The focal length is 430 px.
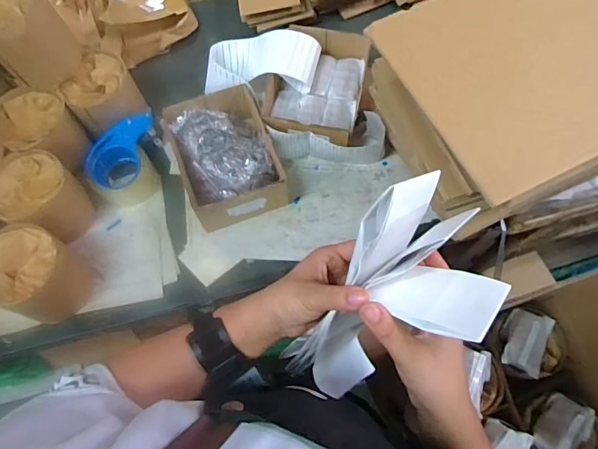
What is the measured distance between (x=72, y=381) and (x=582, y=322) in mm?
709

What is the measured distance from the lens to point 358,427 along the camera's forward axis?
0.314m

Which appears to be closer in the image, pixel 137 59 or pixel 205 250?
pixel 205 250

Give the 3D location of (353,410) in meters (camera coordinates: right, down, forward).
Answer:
(0.042, 0.143, 0.333)

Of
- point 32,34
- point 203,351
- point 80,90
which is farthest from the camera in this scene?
point 80,90

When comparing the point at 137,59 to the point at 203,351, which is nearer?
the point at 203,351

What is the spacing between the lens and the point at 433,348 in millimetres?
353

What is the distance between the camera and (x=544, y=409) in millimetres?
693

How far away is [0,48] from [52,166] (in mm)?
183

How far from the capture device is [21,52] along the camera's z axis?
0.661 m

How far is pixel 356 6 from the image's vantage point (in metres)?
0.863

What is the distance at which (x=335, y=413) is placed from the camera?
1.038ft

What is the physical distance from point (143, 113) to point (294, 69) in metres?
0.272

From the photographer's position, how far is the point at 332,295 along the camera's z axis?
374mm

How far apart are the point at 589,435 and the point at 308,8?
867 mm

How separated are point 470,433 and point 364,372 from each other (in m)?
0.135

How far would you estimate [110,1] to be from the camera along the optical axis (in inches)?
34.39

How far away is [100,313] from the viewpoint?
680mm

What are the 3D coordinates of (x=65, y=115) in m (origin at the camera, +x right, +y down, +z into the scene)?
(-0.383, -0.179, 0.708)

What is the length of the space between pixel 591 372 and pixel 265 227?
574 mm

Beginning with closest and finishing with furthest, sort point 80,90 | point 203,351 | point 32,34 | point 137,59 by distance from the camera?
point 203,351
point 32,34
point 80,90
point 137,59

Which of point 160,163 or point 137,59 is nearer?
point 160,163

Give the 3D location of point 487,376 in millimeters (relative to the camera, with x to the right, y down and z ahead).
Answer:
(311, 250, 713)
